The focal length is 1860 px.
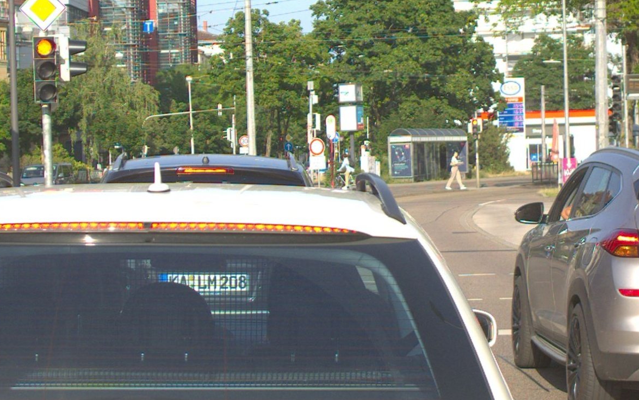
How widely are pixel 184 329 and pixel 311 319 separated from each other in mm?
352

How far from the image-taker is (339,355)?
11.4ft

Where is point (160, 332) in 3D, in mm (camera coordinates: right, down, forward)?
(-292, 242, 3407)

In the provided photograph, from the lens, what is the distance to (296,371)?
3.48 m

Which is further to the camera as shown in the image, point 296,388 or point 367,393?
point 296,388

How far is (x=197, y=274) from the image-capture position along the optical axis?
3500 mm

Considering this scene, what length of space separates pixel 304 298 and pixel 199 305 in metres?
0.21

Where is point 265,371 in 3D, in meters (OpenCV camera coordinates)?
(-0.10, 0.32, 3.51)

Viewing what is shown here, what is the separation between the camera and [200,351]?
377 centimetres

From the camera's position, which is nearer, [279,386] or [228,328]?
[279,386]

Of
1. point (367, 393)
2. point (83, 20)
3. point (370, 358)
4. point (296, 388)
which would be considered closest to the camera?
point (370, 358)

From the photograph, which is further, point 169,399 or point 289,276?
point 289,276

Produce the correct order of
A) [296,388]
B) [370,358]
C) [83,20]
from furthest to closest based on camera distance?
[83,20], [296,388], [370,358]

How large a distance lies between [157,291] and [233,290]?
0.54ft

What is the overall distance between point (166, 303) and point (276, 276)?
226mm

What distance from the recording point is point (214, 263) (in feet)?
12.3

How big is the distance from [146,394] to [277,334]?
0.30 meters

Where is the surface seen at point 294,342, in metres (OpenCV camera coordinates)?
(-0.05, 0.27, 3.52)

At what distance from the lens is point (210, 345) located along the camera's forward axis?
3.96m

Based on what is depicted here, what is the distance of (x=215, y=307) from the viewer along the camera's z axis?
365 centimetres

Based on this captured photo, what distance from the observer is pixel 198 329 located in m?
3.73

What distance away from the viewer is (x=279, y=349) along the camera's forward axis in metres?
3.54

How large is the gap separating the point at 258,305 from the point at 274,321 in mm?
219
